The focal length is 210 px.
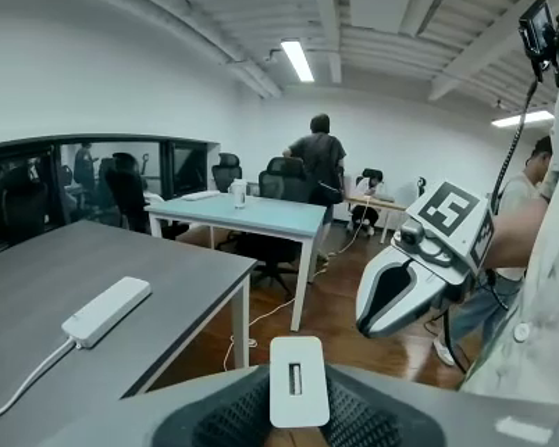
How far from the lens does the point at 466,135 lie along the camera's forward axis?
9.499 feet

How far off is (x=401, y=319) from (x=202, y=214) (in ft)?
3.840

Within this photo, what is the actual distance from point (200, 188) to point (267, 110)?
1.868m

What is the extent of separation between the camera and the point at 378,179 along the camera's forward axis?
3033 millimetres

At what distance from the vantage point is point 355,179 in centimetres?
365.2

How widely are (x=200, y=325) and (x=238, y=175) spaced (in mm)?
2209

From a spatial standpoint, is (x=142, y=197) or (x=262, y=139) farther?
(x=262, y=139)

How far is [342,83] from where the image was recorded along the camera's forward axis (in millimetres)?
3368

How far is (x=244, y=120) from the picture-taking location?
391.0 centimetres

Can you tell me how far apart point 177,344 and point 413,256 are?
41.1 cm

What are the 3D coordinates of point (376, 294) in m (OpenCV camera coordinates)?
(0.116, 0.082, 0.225)

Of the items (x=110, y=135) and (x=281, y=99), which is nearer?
(x=110, y=135)

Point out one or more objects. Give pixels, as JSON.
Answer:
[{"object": "charger", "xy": [299, 383]}]

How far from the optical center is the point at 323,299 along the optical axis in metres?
1.601

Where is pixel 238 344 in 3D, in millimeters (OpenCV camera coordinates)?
(-167, 469, 722)

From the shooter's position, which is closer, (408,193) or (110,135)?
(110,135)

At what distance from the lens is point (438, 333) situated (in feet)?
3.952

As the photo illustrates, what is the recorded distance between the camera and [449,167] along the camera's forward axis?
3101 millimetres
